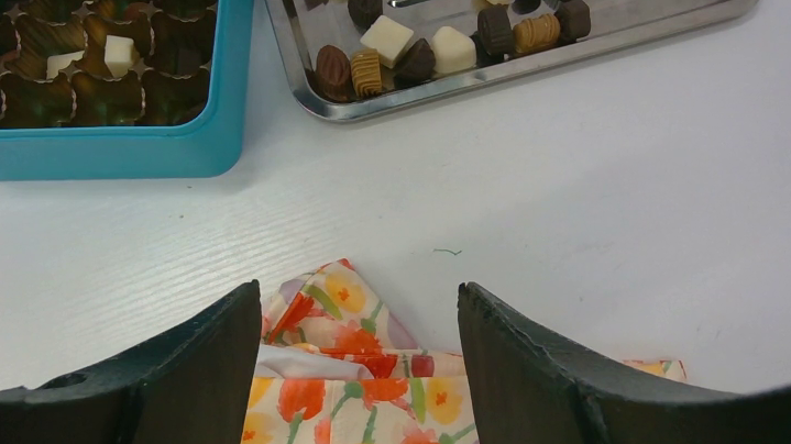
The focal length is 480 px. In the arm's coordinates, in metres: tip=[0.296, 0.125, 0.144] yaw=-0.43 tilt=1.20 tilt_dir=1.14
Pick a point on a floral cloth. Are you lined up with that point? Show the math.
Floral cloth: pixel (360, 439)
Going straight down, the gripper lands at: (359, 335)
Offset right in the image ≈ 0.000 m
Offset up in the image ≈ -0.054 m
Image right, in the arm's axes = (cos(yaw), sin(yaw)) = (cos(-0.43), sin(-0.43)) = (0.909, -0.417)
Image up, in the arm's axes = (-sin(yaw), cos(yaw)) = (0.417, 0.909)
Move = offset right × image right + offset up × image up = 0.000 × (0.909, -0.417) + (-0.054) × (0.417, 0.909) = (-0.023, -0.049) m
Target = tip + move = (0.296, 0.125) + (-0.023, -0.049) = (0.273, 0.076) m
Distance to move = √((-0.023)² + (-0.049)²) = 0.054 m
Lined up (within 0.02 m)? 0.054 ≥ 0.02, so no
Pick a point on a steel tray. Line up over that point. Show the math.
Steel tray: pixel (648, 6)
Going straight down, the gripper lands at: (359, 335)
Offset right in the image ≈ 0.211 m
Offset up in the image ≈ 0.239 m
Image right, in the arm's axes = (cos(yaw), sin(yaw)) = (cos(-0.43), sin(-0.43)) = (0.909, -0.417)
Image up, in the arm's axes = (-sin(yaw), cos(yaw)) = (0.417, 0.909)
Move = offset right × image right + offset up × image up = 0.211 × (0.909, -0.417) + 0.239 × (0.417, 0.909) = (0.291, 0.129) m
Target = tip + move = (0.296, 0.125) + (0.291, 0.129) = (0.587, 0.254) m
Distance to move = √(0.291² + 0.129²) = 0.318 m
Lined up before moving (within 0.02 m)? 0.318 ≥ 0.02, so no
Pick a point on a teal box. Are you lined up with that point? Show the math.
Teal box: pixel (191, 148)
Going straight down, the gripper lands at: (359, 335)
Offset right in the image ≈ -0.098 m
Offset up in the image ≈ 0.104 m
Image right, in the arm's axes = (cos(yaw), sin(yaw)) = (cos(-0.43), sin(-0.43)) = (0.909, -0.417)
Image up, in the arm's axes = (-sin(yaw), cos(yaw)) = (0.417, 0.909)
Move = offset right × image right + offset up × image up = -0.098 × (0.909, -0.417) + 0.104 × (0.417, 0.909) = (-0.046, 0.135) m
Target = tip + move = (0.296, 0.125) + (-0.046, 0.135) = (0.250, 0.260) m
Distance to move = √((-0.046)² + 0.135²) = 0.143 m
Lined up (within 0.02 m)? 0.143 ≥ 0.02, so no
